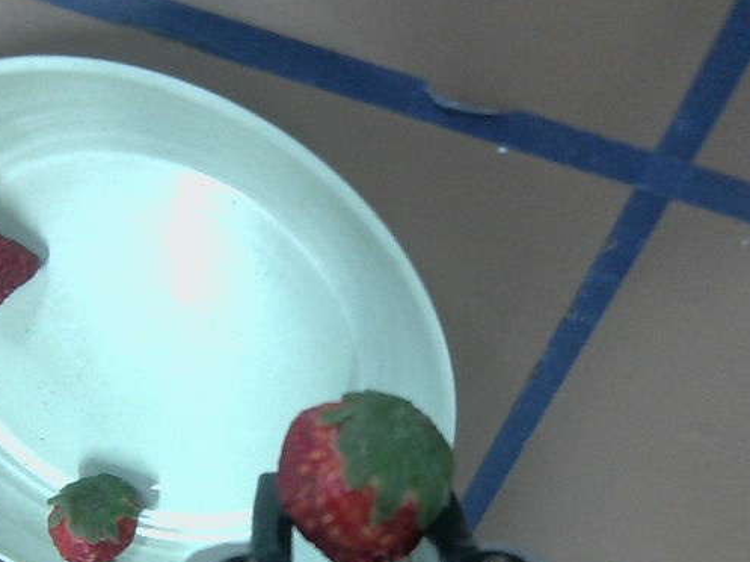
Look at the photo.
End effector frame, image vertical: up or down toward the plate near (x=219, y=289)? Up
What's the horizontal offset of the plate from the tool tip in this view? (Unit: inches) 1.5 in to the left
Along the gripper's pointing direction, would the plate lie beyond a 5.5 in advance? (Y/N) N
